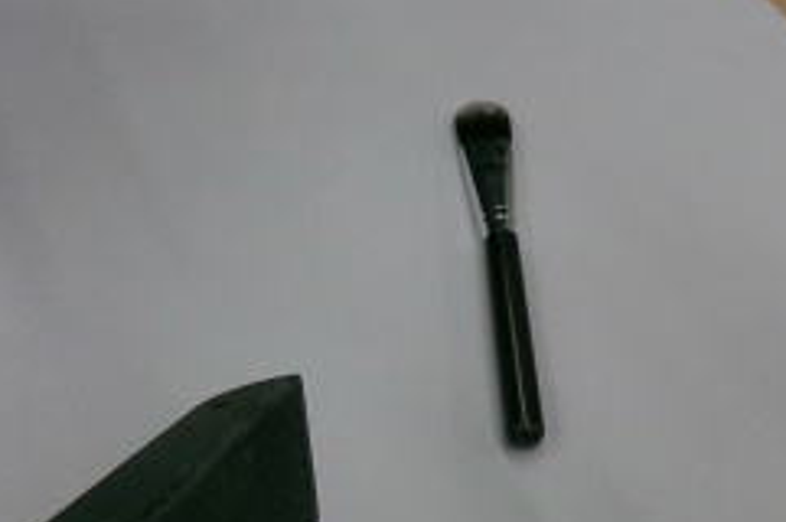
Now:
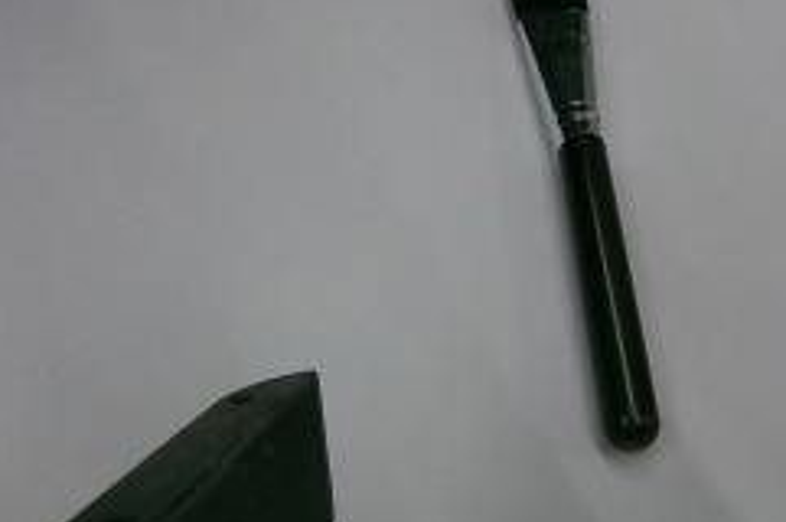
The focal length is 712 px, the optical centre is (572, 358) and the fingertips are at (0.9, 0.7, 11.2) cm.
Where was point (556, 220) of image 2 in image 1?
[479, 289]
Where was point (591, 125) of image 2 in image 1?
[509, 224]
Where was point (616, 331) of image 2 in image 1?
[516, 366]
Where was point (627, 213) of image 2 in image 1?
[533, 286]
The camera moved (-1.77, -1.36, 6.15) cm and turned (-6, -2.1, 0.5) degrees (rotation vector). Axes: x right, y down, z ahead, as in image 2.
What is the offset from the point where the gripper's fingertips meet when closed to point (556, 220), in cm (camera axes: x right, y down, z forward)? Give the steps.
In image 1: (479, 289)
Lens distortion: small
Without the rotation = (479, 289) rotated by (6, 2.1, -0.5) degrees = (503, 214)
Disparity in x = 503 - 556 = -53 px
Pixels from centre = 503 - 572 = -69 px
Depth = (focal length · move right - pixels from centre · move ahead) / disparity = (712 · (-1.77) - (-69) · 6.15) / (-53) = (-1260.24 - (-424.35)) / (-53) = -835.89 / (-53) = 15.8 cm
Right of the camera = (x - centre x) · depth / focal length = (556 - 572) · 15.8 / 712 = -0.4 cm
Down from the camera = (y - centre y) · depth / focal length = (220 - 358) · 15.8 / 712 = -3.1 cm
From the fingertips = (right, down, depth) - fingertips = (-0.4, -3.1, 15.8) - (0.9, 0.7, 11.2) = (-1.3, -3.8, 4.6) cm
Between the fingers? no
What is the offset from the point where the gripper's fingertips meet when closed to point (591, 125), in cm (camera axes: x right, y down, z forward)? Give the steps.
In image 1: (509, 224)
Lens distortion: small
Without the rotation = (509, 224) rotated by (6, 2.1, -0.5) degrees = (532, 146)
Disparity in x = 532 - 591 = -59 px
Pixels from centre = 532 - 572 = -40 px
Depth = (focal length · move right - pixels from centre · move ahead) / disparity = (712 · (-1.77) - (-40) · 6.15) / (-59) = (-1260.24 - (-246)) / (-59) = -1014.24 / (-59) = 17.2 cm
Right of the camera = (x - centre x) · depth / focal length = (591 - 572) · 17.2 / 712 = 0.5 cm
Down from the camera = (y - centre y) · depth / focal length = (125 - 358) · 17.2 / 712 = -5.6 cm
From the fingertips = (right, down, depth) - fingertips = (0.5, -5.6, 17.2) - (0.9, 0.7, 11.2) = (-0.4, -6.3, 6.0) cm
Between the fingers? no
